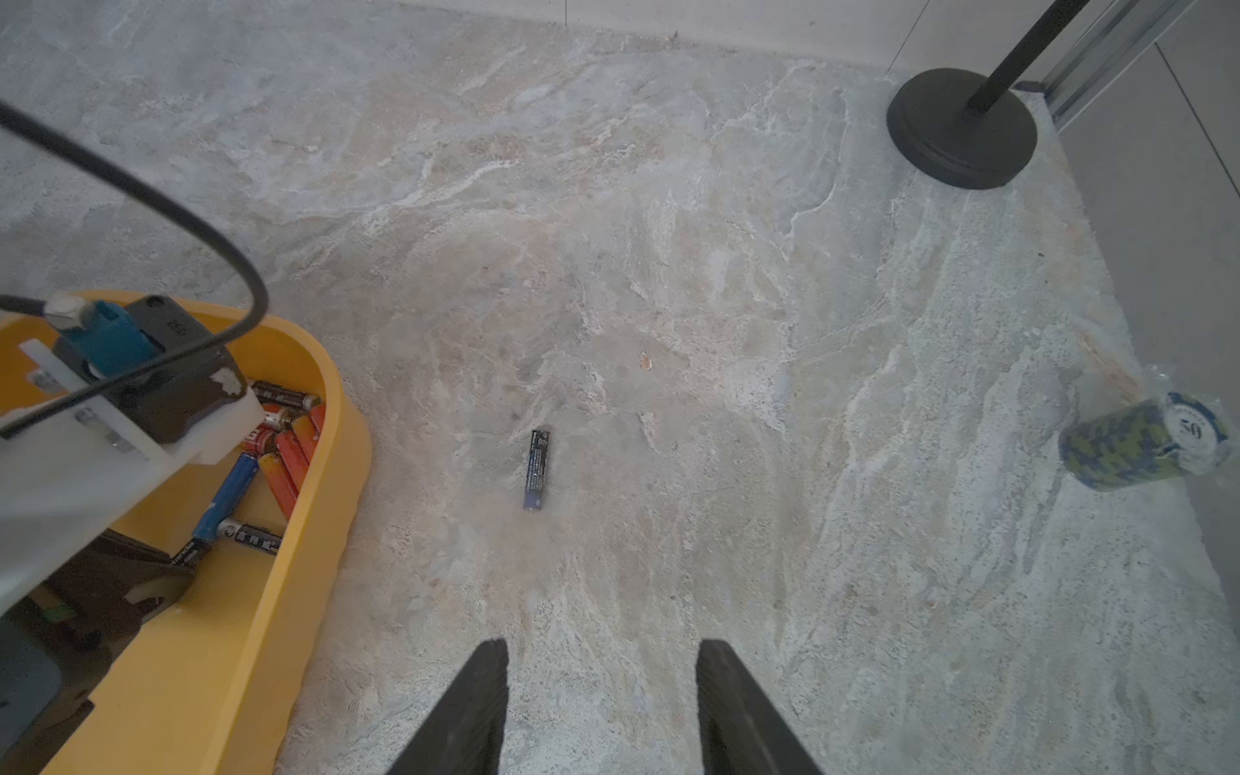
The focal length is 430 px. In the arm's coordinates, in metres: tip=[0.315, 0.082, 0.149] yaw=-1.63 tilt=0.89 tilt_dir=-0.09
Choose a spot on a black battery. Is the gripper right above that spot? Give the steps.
Black battery: pixel (540, 440)
Spot straight below the gripper: (592, 636)
Offset right in the image: about -0.032 m
Offset up in the image: about 0.094 m
Image right, in the arm's axes = (cos(yaw), sin(yaw)) = (cos(-1.63), sin(-1.63)) = (-0.059, -0.998)
Image up, in the arm's axes = (-sin(yaw), cos(yaw)) = (0.998, -0.059)
Move = offset right * image right + offset up * image up = -0.032 * (-0.059, -0.998) + 0.094 * (0.998, -0.059) = (0.096, 0.026) m
Goal = tip + move = (0.315, 0.082) + (0.096, 0.026) = (0.411, 0.108) m
Length of the move = sqrt(0.096^2 + 0.026^2) = 0.099 m
Lined up (within 0.02 m)? 0.099 >= 0.02, so no
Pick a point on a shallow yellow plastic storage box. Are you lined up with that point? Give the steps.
Shallow yellow plastic storage box: pixel (196, 695)
Spot straight below the gripper: (592, 636)
Offset right in the image: about -0.187 m
Offset up in the image: about -0.026 m
Image right, in the arm's axes = (cos(yaw), sin(yaw)) = (cos(-1.63), sin(-1.63)) = (-0.059, -0.998)
Image up, in the arm's axes = (-sin(yaw), cos(yaw)) = (0.998, -0.059)
Move = offset right * image right + offset up * image up = -0.187 * (-0.059, -0.998) + (-0.026) * (0.998, -0.059) = (-0.015, 0.188) m
Goal = tip + move = (0.315, 0.082) + (-0.015, 0.188) = (0.300, 0.270) m
Length of the move = sqrt((-0.015)^2 + 0.188^2) = 0.189 m
Lined up (within 0.02 m)? 0.189 >= 0.02, so no
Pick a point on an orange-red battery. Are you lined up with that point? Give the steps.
Orange-red battery: pixel (273, 469)
Spot straight below the gripper: (592, 636)
Offset right in the image: about -0.173 m
Offset up in the image: about 0.073 m
Image right, in the arm's axes = (cos(yaw), sin(yaw)) = (cos(-1.63), sin(-1.63)) = (-0.059, -0.998)
Image up, in the arm's axes = (-sin(yaw), cos(yaw)) = (0.998, -0.059)
Move = offset right * image right + offset up * image up = -0.173 * (-0.059, -0.998) + 0.073 * (0.998, -0.059) = (0.083, 0.168) m
Goal = tip + move = (0.315, 0.082) + (0.083, 0.168) = (0.398, 0.250) m
Length of the move = sqrt(0.083^2 + 0.168^2) = 0.187 m
Lined up (within 0.02 m)? 0.187 >= 0.02, so no
